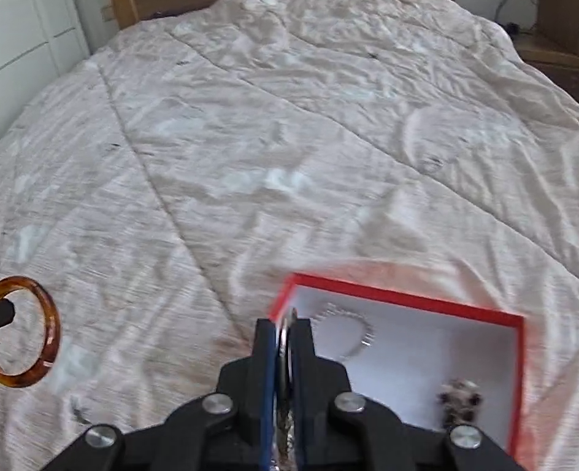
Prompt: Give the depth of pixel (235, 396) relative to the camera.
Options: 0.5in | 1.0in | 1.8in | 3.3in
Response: 3.3in

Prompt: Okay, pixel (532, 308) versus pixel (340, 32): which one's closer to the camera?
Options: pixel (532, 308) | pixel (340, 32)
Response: pixel (532, 308)

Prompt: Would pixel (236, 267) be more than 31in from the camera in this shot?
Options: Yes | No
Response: No

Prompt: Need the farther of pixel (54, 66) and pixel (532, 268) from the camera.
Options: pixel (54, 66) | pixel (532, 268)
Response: pixel (54, 66)

